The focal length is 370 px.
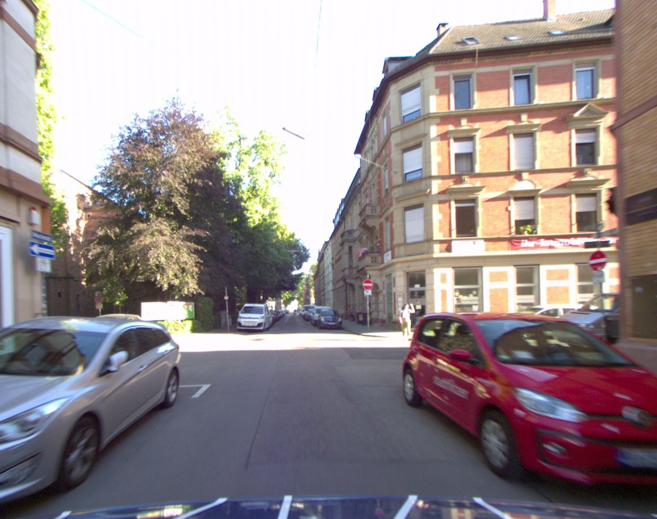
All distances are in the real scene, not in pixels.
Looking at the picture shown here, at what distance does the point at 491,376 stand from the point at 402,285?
1877 centimetres

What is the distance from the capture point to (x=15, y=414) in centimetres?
265

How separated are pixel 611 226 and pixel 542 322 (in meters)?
10.3

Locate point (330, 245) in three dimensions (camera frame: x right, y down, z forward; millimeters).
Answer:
(-163, -2050, 60355)

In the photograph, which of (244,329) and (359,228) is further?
(359,228)

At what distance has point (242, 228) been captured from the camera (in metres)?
31.5

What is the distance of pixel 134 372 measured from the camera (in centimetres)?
439

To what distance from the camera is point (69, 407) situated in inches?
117

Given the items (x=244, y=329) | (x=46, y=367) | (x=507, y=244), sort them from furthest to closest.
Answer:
1. (x=244, y=329)
2. (x=507, y=244)
3. (x=46, y=367)

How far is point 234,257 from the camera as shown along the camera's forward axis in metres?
28.1

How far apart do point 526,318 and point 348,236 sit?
21080 millimetres

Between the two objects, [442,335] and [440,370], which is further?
[442,335]

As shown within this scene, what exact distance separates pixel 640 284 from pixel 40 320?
11.7 meters

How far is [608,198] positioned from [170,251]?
20.0 metres

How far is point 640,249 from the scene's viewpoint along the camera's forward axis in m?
7.27

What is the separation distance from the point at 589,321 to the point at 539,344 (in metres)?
9.38

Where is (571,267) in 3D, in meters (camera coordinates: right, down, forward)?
(12.62, 0.59, 21.25)

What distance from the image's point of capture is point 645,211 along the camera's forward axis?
23.7 feet

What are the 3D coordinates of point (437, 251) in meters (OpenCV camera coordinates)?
(5.77, -0.31, 21.30)

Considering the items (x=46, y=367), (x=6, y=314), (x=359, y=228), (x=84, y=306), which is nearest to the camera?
(x=46, y=367)

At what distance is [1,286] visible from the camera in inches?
260

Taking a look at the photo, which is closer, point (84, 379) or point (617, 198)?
point (84, 379)

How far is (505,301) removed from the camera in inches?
826
